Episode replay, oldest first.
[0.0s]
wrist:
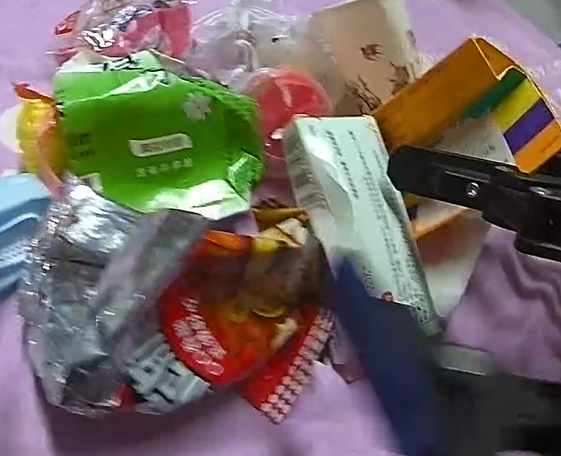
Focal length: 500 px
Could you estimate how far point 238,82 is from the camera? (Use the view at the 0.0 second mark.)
Around 27.3 centimetres
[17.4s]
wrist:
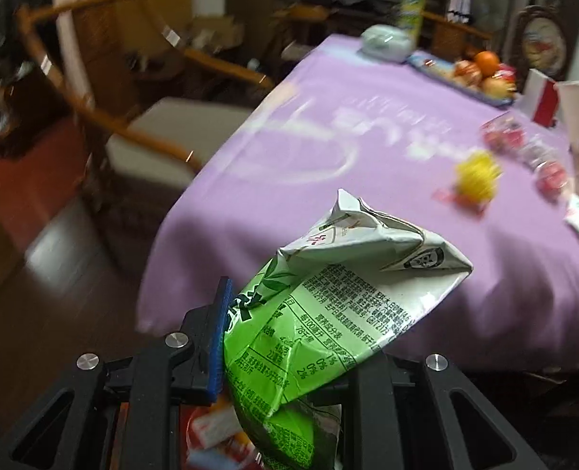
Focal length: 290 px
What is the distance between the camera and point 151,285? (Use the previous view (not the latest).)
Around 12.0 centimetres
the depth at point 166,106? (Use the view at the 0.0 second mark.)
Around 18.6 centimetres
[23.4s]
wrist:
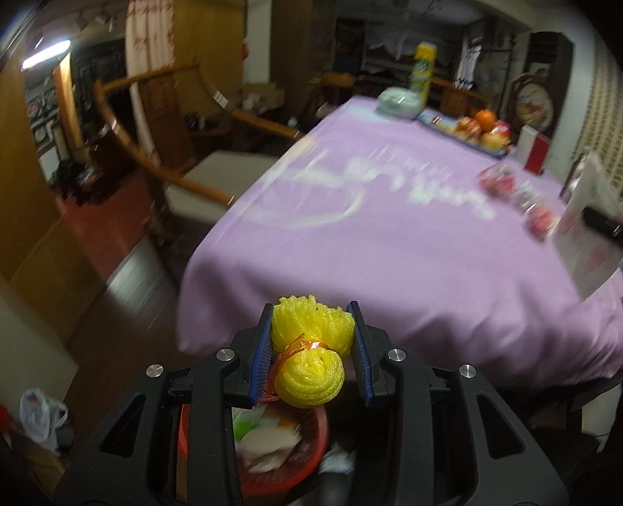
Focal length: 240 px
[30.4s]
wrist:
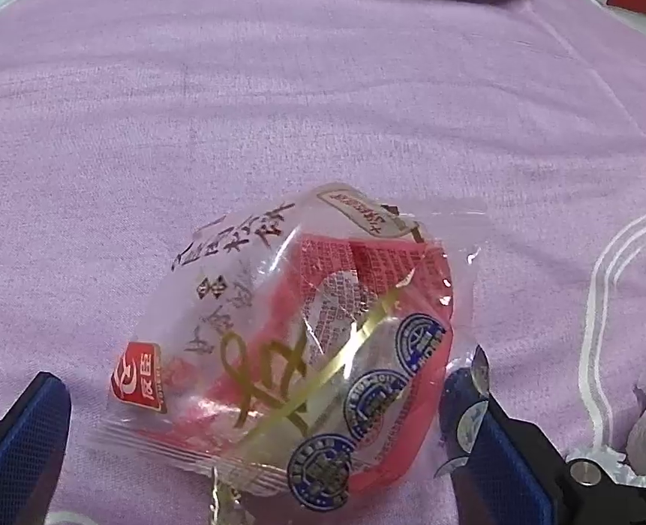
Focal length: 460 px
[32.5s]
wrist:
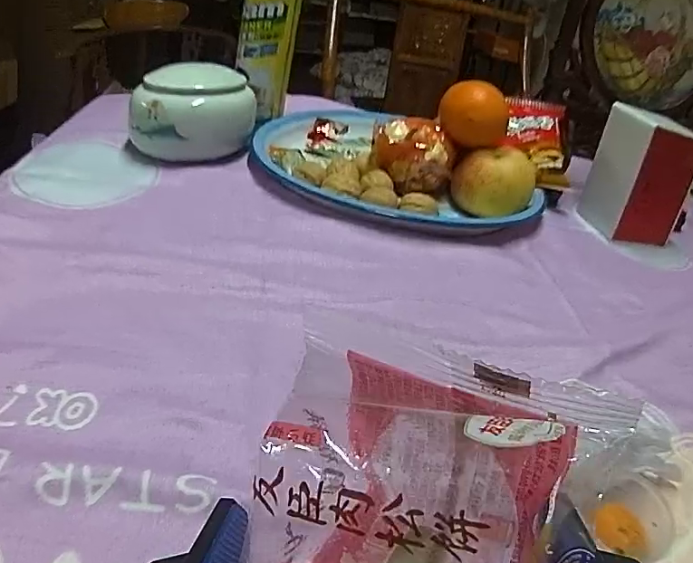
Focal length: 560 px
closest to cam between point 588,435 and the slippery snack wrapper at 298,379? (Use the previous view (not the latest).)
The slippery snack wrapper at 298,379
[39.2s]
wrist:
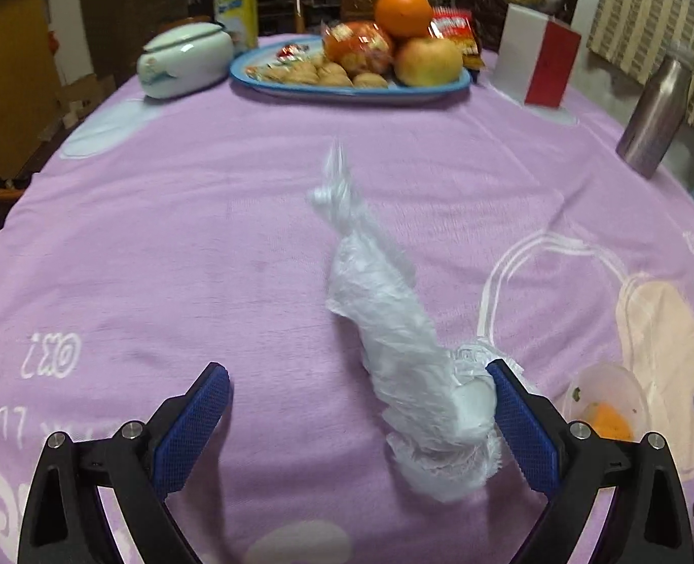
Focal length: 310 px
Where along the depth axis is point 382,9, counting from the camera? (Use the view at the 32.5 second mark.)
Around 407.4 centimetres
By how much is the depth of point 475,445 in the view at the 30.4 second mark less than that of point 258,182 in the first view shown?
11.6 centimetres
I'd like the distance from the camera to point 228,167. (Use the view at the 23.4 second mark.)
Around 86.6 centimetres
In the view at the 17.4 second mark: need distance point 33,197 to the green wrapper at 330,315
Around 218.5 centimetres
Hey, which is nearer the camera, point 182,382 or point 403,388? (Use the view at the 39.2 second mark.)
Point 403,388
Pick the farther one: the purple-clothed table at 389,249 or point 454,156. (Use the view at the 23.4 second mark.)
Point 454,156
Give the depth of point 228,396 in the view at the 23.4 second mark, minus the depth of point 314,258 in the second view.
-3.0 centimetres
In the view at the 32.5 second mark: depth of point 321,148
Around 56.9 centimetres
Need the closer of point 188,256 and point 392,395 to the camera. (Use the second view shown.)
Point 392,395
